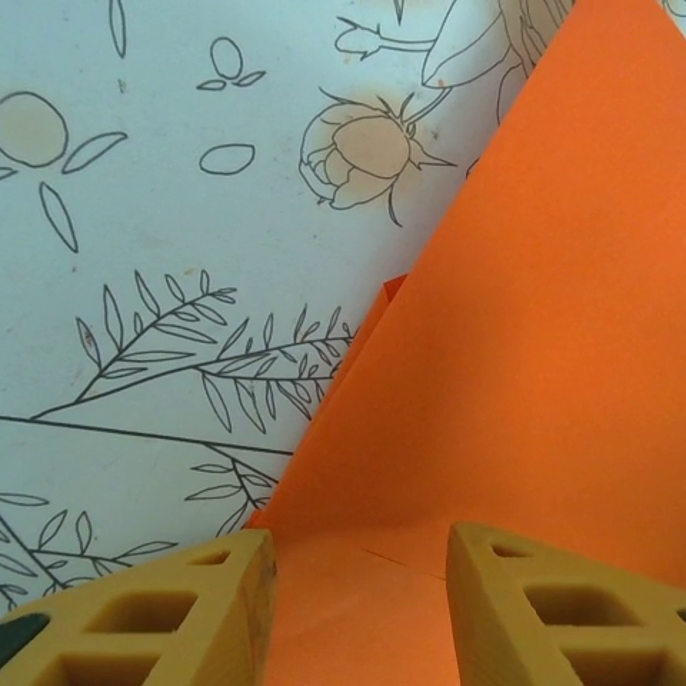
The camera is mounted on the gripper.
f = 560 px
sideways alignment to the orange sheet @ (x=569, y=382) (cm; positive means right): +4
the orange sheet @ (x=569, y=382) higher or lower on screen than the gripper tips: higher
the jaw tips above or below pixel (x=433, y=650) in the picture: above
